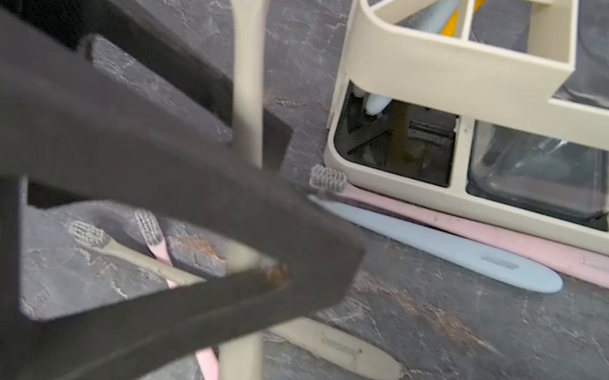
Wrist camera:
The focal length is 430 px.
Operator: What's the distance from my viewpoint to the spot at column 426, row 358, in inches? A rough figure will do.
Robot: approx. 9 in
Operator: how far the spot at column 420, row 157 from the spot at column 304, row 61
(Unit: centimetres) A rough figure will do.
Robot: approx. 10 cm
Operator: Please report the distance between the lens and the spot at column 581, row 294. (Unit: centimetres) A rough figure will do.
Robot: approx. 25 cm
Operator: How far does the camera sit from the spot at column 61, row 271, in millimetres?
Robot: approx. 225 mm
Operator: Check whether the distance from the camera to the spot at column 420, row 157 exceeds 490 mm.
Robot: nope
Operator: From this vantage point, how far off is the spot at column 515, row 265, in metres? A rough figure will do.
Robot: approx. 0.24 m
